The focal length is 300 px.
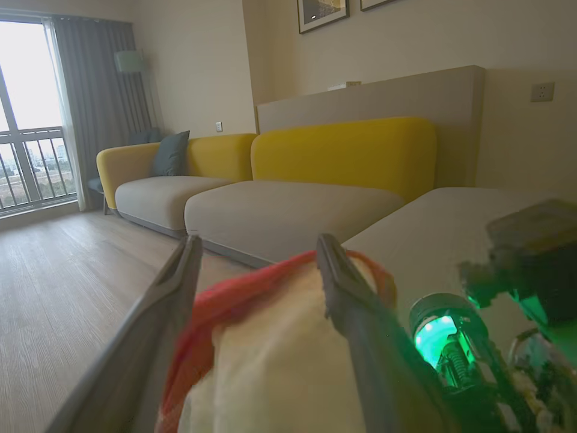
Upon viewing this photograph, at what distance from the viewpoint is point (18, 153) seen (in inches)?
110.63

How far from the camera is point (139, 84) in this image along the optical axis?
3.299m

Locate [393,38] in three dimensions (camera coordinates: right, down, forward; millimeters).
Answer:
(647, -1106, 1821)

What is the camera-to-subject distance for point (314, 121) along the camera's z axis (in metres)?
1.895

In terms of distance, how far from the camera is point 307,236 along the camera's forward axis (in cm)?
112.7

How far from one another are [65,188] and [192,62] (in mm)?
2084

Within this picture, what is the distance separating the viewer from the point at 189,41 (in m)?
2.612

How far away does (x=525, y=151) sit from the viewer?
145.2cm

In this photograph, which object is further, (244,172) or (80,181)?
(80,181)

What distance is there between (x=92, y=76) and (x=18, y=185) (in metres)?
1.406

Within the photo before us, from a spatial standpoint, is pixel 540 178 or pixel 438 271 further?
pixel 540 178

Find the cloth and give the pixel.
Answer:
[270, 342]

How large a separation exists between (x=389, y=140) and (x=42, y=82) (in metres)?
3.624

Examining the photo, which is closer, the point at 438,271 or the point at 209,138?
the point at 438,271

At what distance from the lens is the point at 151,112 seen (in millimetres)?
3390

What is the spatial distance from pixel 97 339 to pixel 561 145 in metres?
2.126

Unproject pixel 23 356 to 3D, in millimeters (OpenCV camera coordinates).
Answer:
(-967, 516, 983)

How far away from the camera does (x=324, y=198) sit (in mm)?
1291
